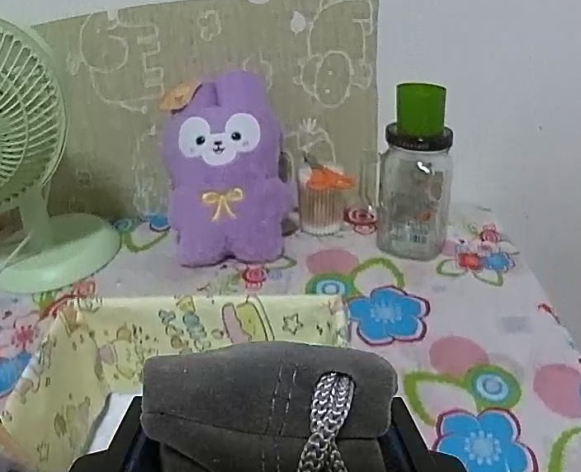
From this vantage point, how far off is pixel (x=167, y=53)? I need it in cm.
approximately 58.9 centimetres
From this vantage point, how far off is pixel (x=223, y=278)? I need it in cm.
approximately 54.1 centimetres
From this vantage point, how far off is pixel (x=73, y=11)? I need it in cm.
approximately 55.8 centimetres
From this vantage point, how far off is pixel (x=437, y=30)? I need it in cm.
approximately 57.2 centimetres
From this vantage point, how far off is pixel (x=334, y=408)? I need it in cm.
approximately 8.7 centimetres
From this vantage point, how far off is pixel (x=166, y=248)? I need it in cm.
approximately 60.1 centimetres
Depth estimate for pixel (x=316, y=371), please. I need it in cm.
approximately 9.3 centimetres
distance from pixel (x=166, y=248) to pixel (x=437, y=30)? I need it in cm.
approximately 42.7 centimetres
